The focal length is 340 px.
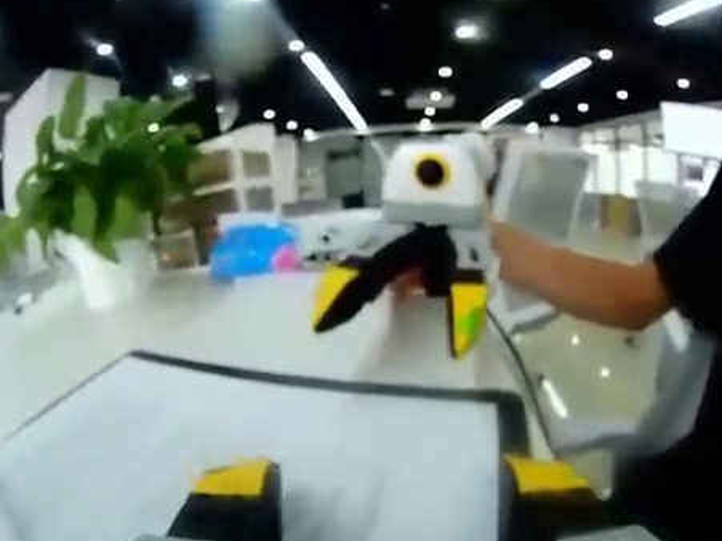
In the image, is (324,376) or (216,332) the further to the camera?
(216,332)

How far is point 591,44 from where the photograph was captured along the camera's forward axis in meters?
2.591

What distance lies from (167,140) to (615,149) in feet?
19.017

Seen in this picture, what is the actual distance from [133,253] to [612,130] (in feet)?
19.523

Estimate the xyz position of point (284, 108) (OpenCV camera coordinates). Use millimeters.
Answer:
(-1196, -2499, 4781)

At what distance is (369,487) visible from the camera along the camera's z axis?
11.9 centimetres

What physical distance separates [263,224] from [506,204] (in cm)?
58.0

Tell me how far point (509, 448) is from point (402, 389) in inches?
2.91

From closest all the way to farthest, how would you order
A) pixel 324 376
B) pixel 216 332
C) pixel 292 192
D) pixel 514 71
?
pixel 324 376 < pixel 216 332 < pixel 514 71 < pixel 292 192

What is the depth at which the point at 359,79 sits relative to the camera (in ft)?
13.866

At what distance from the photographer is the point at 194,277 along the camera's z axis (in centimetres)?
53.0

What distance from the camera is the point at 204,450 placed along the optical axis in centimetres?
14.4

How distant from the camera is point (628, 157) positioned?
151.71 inches

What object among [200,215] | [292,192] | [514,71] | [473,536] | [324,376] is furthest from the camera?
[292,192]

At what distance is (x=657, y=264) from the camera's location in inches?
11.04

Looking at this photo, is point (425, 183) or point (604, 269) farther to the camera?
point (604, 269)

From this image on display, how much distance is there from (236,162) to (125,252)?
23.0 centimetres

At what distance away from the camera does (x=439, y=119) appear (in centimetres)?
485.5

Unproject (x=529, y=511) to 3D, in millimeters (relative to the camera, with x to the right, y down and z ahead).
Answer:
(43, 61, 65)

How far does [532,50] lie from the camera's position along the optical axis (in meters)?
3.113

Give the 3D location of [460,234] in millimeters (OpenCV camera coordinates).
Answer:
(70, -26, 238)

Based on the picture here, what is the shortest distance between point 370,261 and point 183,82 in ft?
14.472

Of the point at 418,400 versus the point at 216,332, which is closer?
the point at 418,400
